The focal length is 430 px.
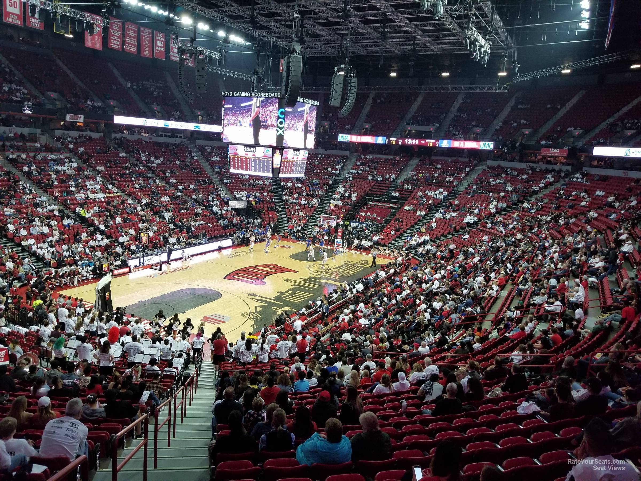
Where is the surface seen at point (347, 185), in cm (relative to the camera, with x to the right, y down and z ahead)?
(258, -528, 4069)

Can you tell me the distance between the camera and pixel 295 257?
29531 millimetres

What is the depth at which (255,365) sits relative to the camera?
11539mm

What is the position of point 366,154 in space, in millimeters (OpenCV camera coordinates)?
(4833, -9060, 45094)

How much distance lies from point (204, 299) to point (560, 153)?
91.4ft

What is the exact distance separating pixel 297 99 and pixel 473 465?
55.2 ft

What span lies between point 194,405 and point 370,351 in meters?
4.45

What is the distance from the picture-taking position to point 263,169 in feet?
74.6

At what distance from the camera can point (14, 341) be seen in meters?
9.62

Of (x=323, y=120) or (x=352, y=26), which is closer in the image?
(x=352, y=26)

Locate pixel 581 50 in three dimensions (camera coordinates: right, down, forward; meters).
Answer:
(20.51, -14.89, 33.53)

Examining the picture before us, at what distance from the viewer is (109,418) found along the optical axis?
601 cm

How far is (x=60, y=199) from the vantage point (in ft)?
84.3

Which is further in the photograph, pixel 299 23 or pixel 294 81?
pixel 299 23

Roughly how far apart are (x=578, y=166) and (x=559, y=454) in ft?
112

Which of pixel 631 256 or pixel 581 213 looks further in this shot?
pixel 581 213

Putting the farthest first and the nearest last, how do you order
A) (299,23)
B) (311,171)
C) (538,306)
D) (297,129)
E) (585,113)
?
(311,171)
(585,113)
(299,23)
(297,129)
(538,306)

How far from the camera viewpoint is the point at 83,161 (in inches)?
1216

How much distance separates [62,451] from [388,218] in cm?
3310

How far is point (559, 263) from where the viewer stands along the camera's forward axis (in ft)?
52.5

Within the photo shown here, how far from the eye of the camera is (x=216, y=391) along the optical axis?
9109 millimetres

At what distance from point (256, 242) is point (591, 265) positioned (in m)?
23.8

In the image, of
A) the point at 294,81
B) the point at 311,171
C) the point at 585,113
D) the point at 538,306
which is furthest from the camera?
the point at 311,171
